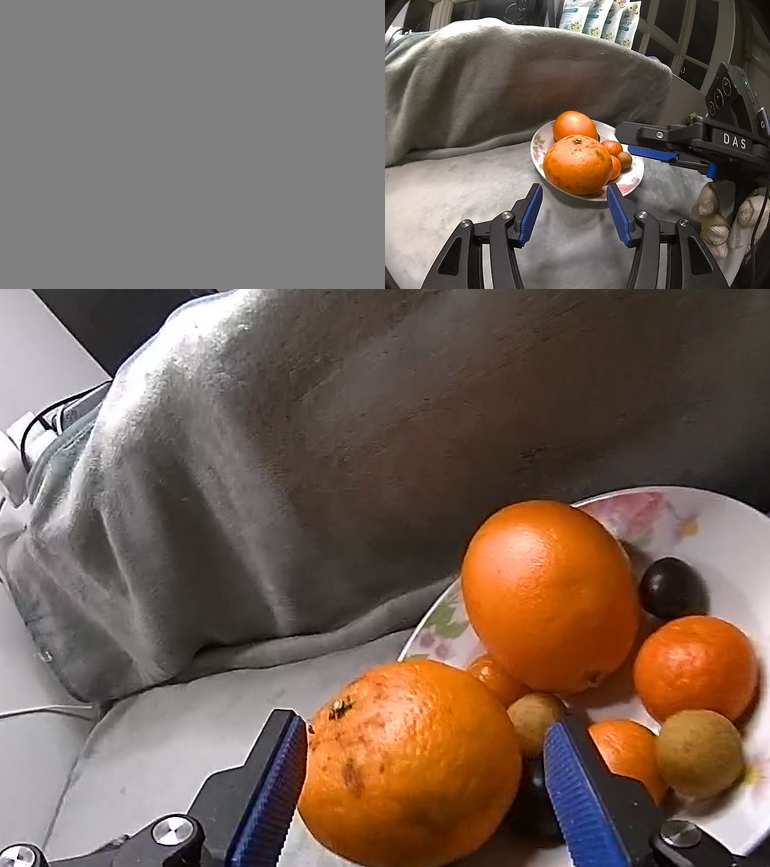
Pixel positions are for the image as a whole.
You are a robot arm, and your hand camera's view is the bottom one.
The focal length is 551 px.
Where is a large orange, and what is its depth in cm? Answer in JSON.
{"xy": [546, 595], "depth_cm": 17.9}
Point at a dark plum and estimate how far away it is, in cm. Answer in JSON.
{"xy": [673, 587], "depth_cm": 18.8}
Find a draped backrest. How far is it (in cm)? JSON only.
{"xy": [595, 317], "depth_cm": 17.2}
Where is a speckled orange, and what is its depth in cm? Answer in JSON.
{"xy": [406, 766], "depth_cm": 14.1}
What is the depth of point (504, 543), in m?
0.19
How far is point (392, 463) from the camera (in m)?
0.24
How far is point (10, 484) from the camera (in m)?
0.35
